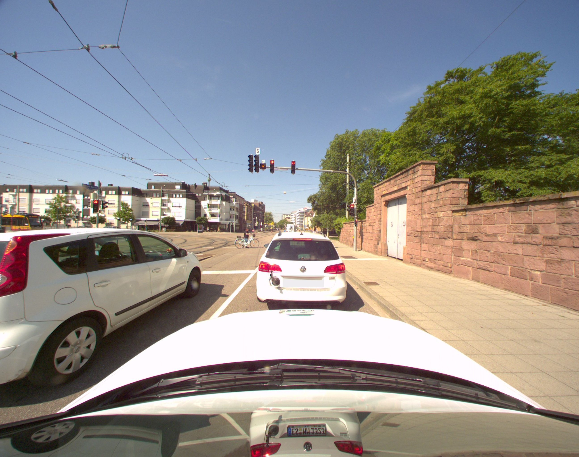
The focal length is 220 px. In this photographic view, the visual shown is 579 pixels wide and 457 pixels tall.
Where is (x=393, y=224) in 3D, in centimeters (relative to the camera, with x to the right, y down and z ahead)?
(496, -13, 1072)

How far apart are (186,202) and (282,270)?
70.5 meters

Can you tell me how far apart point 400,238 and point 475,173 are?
591 cm

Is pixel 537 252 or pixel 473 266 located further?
pixel 473 266

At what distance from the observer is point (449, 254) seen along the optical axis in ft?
21.1

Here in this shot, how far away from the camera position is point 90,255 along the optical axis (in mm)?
2571

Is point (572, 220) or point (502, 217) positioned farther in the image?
point (502, 217)

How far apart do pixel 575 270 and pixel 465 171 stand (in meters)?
10.5

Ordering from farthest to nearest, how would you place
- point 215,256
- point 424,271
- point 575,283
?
point 215,256 > point 424,271 > point 575,283

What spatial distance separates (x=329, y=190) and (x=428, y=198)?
16.5 meters

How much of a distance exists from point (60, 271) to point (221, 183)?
737 inches

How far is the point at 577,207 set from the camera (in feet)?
11.7

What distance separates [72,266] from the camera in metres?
2.28

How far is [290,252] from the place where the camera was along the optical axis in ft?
12.1

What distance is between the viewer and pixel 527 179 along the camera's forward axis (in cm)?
1030

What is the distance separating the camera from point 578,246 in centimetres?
357

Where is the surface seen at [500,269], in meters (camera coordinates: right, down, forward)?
(4.68, 0.94, 4.90)

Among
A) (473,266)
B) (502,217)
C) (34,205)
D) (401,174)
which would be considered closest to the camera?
(502,217)

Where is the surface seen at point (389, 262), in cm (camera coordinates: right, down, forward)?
(404, 147, 918)

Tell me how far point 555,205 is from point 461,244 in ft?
7.63

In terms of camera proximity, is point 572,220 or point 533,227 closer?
point 572,220

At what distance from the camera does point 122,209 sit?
61809 millimetres

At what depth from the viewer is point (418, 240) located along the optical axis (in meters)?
7.98
